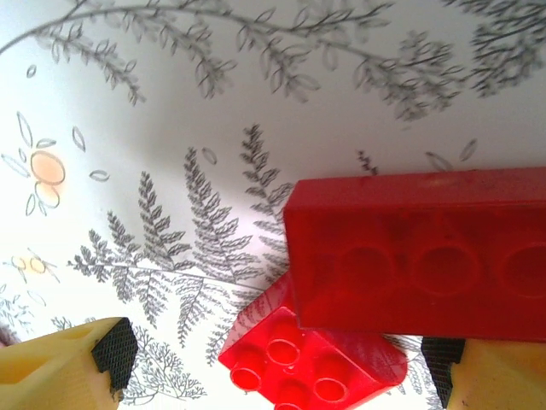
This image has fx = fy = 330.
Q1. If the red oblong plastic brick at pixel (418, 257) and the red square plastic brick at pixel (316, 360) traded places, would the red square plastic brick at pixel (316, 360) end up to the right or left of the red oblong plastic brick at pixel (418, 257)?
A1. Right.

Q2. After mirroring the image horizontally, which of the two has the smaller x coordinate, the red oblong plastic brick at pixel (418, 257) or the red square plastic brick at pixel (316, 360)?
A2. The red oblong plastic brick.

